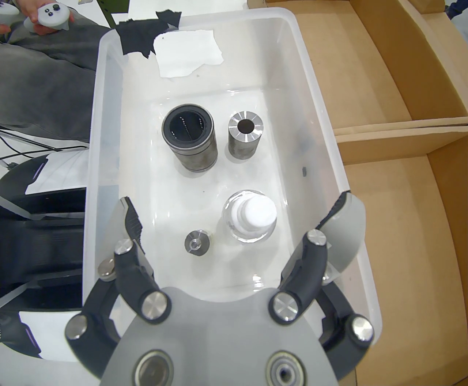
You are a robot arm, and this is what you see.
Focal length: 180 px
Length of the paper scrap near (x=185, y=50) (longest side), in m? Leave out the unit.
0.072

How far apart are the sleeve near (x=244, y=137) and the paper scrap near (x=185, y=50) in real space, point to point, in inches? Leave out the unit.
4.8

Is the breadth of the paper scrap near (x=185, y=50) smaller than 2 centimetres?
nope

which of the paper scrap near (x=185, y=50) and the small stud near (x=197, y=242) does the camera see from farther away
paper scrap

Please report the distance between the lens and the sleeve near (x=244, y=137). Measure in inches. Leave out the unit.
7.4

